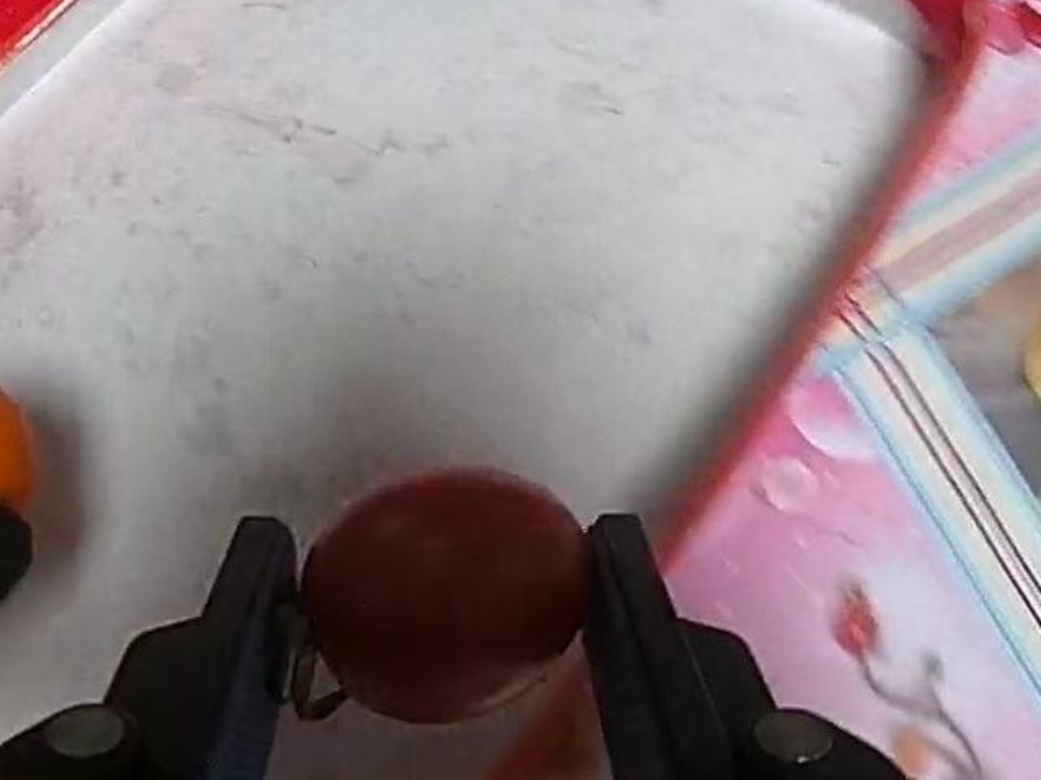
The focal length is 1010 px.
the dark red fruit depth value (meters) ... 0.107
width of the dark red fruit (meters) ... 0.034
